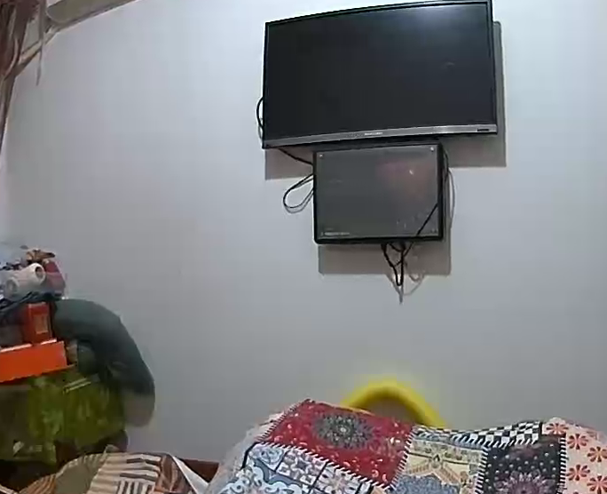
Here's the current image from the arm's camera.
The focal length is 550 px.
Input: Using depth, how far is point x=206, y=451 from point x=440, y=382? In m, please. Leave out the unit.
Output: 0.913
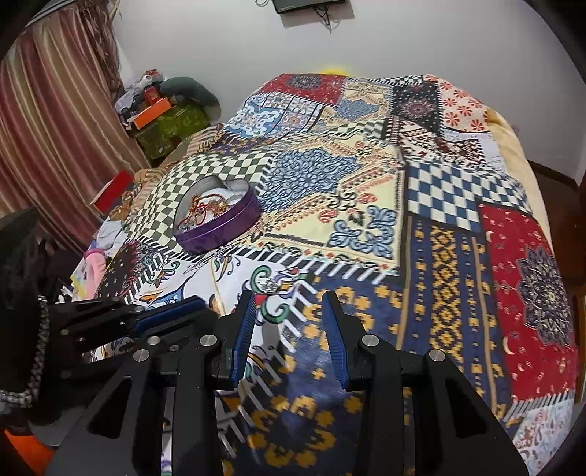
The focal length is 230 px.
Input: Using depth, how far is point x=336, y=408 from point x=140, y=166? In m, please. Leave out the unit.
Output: 2.014
